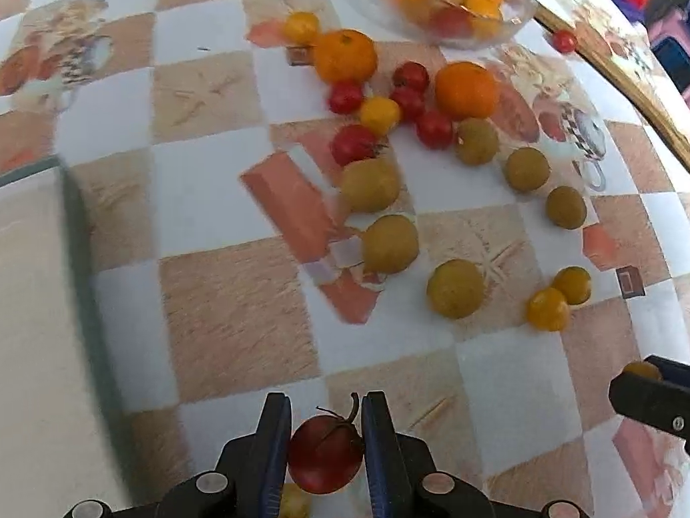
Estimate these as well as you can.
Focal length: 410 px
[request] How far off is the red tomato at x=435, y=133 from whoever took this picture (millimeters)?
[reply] 199 mm
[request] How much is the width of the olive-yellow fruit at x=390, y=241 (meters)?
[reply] 0.025 m
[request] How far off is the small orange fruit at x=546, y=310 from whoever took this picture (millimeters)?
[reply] 180 mm
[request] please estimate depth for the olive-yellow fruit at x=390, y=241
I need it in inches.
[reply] 6.8 in
